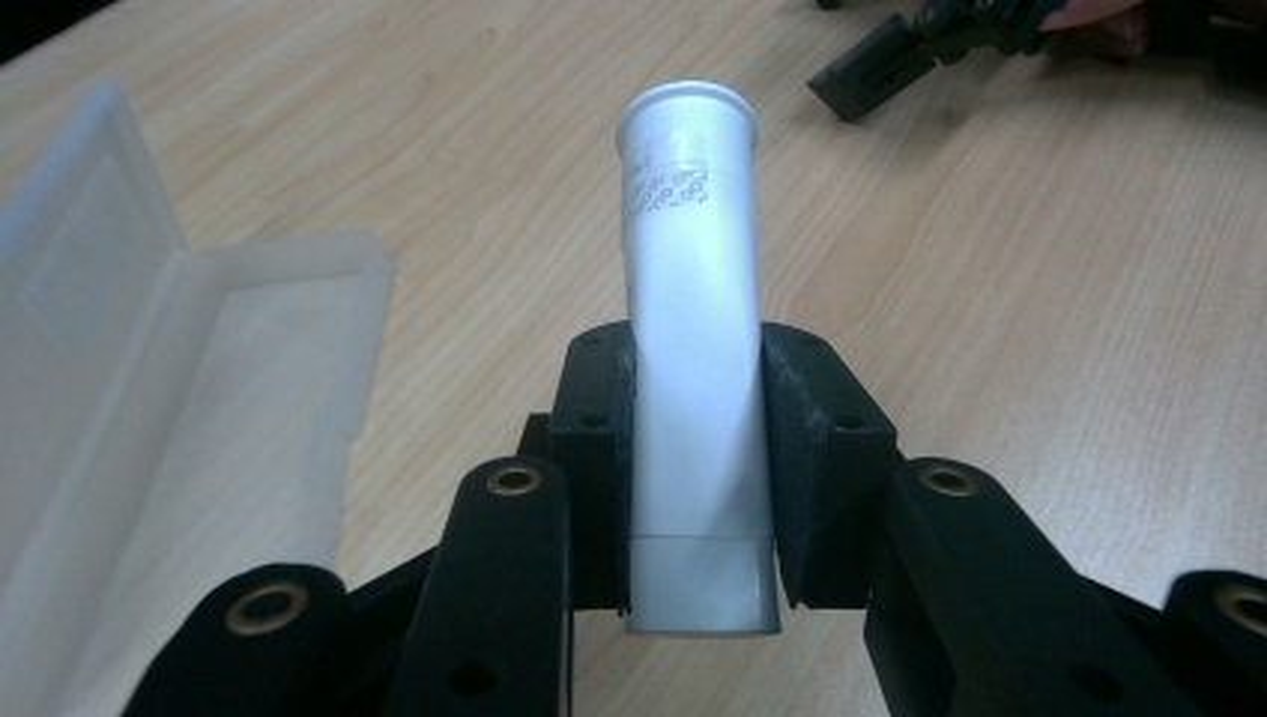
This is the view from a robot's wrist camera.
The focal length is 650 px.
1. the white tube near column 700, row 530 how wide
In centimeters, please.
1.8
